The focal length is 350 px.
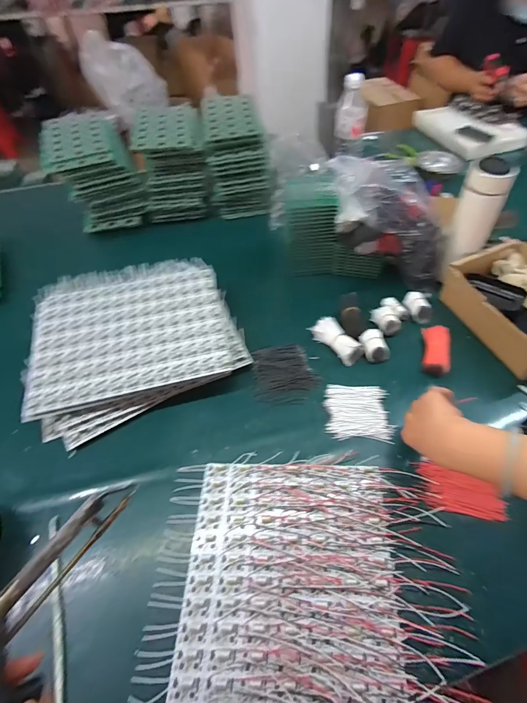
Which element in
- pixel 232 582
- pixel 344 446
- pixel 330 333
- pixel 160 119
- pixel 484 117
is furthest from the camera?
pixel 484 117

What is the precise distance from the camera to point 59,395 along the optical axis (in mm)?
544

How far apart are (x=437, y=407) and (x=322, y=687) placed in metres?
0.317

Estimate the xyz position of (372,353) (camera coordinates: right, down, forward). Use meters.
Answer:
(0.188, 0.004, 0.587)

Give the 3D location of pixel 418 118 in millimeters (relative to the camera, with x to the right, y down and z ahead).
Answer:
(495, -739, 1083)

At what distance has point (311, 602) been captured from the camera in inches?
15.70

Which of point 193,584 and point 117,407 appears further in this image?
point 117,407

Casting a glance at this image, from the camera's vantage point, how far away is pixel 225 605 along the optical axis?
0.409m

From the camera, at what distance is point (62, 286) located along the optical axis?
0.683 metres

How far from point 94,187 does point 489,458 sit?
85.0cm

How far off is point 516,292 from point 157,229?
2.616 ft

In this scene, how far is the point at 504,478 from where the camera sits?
1.054ft

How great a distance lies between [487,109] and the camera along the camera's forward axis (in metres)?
1.025

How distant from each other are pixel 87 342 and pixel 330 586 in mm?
498

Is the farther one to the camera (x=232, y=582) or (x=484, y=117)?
(x=484, y=117)

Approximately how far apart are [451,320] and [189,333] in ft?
1.583

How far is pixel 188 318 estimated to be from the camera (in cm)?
61.5

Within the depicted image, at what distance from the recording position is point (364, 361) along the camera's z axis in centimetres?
60.8

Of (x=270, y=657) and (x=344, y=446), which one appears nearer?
(x=270, y=657)

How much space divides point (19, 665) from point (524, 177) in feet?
4.473

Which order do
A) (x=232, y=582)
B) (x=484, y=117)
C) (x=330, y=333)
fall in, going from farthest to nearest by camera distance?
(x=484, y=117) > (x=330, y=333) > (x=232, y=582)

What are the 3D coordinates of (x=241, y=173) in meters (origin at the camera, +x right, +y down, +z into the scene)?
(-0.046, -0.397, 0.798)

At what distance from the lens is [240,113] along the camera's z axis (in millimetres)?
784
